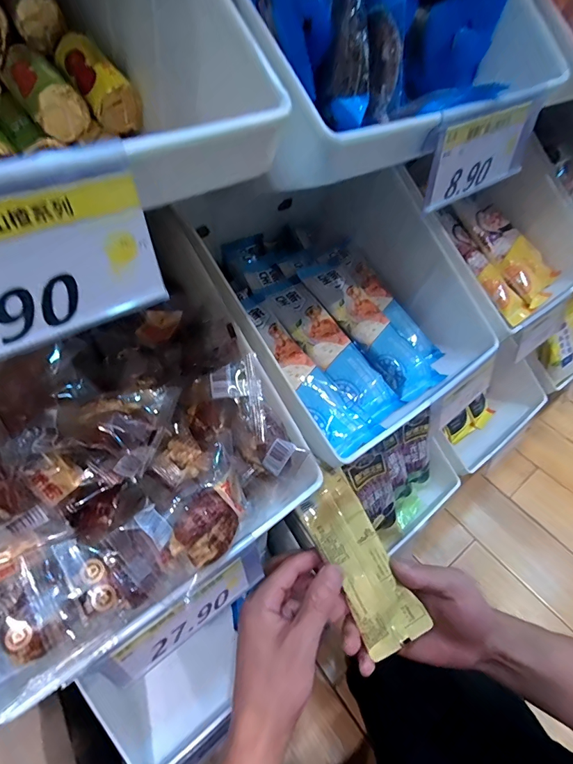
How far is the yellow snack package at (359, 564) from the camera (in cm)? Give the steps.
Edges: (325, 470), (410, 640)
Real size ≈ 16.2 cm
Apparent size = √((410 - 325)² + (640 - 470)²) = 190 px
Focal length ≈ 390 px
Depth = focal length × real size / apparent size = 390 × 16.2 / 190 = 33.3 cm
